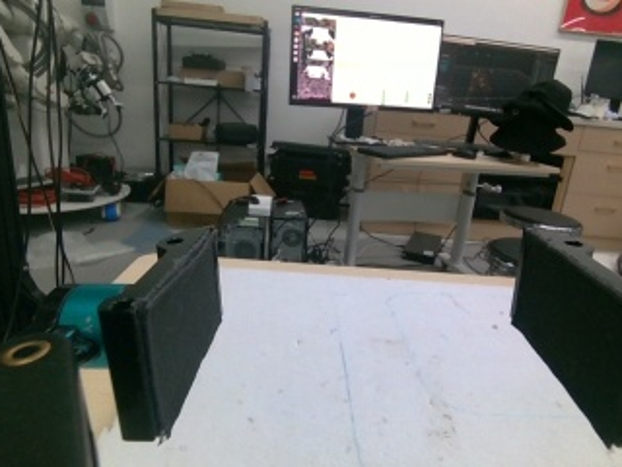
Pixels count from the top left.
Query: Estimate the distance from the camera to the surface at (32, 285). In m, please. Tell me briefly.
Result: It's 1.051m away.
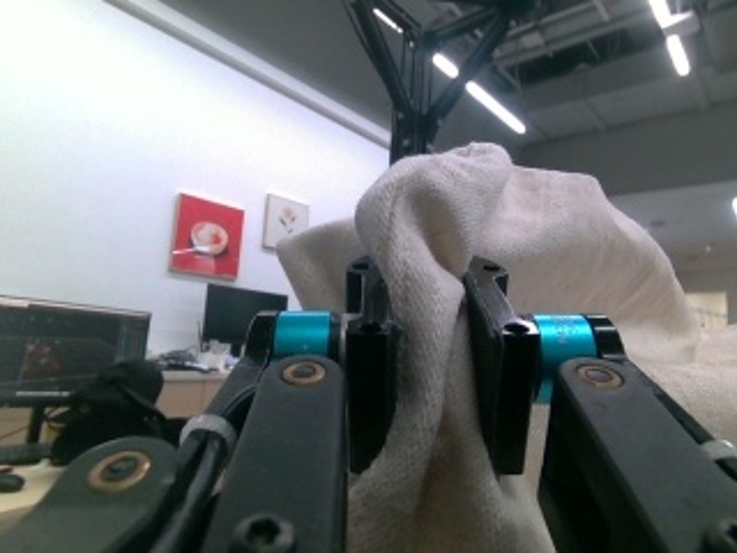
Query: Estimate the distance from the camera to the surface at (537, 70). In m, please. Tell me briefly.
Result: It's 5.237m away.
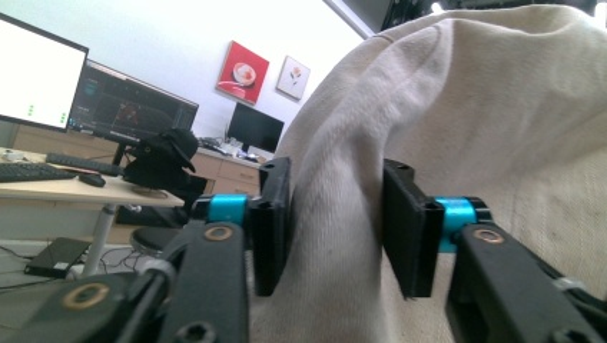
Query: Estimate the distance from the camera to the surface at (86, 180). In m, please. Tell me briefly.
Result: It's 1.218m away.
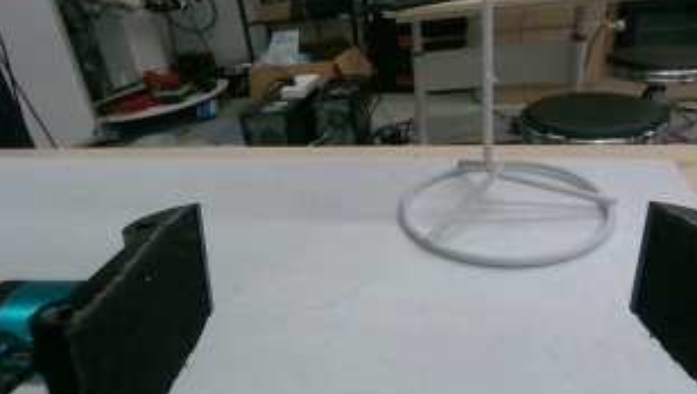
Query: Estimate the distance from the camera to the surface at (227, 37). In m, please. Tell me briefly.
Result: It's 3.248m away.
